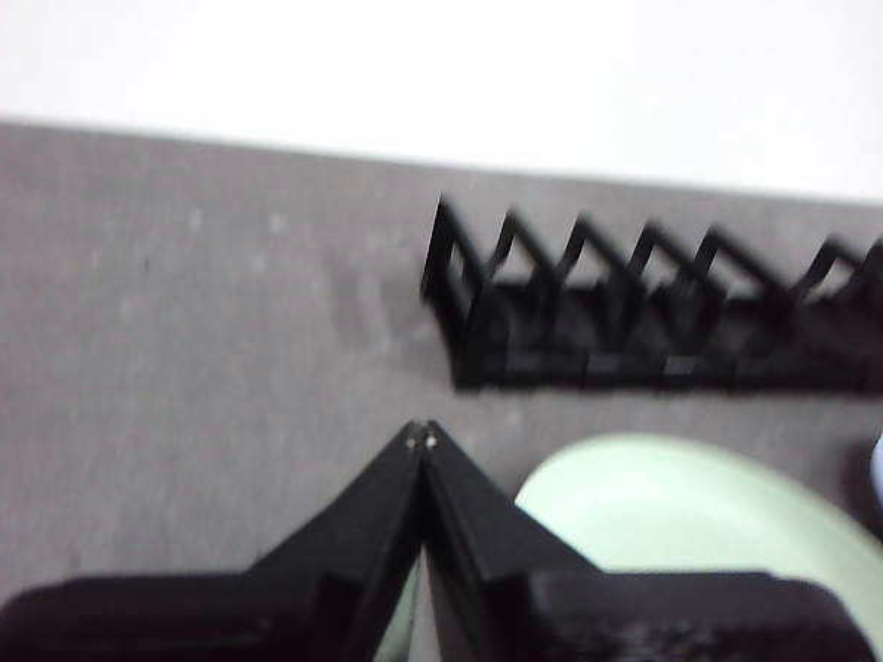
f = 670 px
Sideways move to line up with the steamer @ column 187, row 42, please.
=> not in this picture
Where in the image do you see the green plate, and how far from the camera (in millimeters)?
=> column 675, row 529, 337 mm
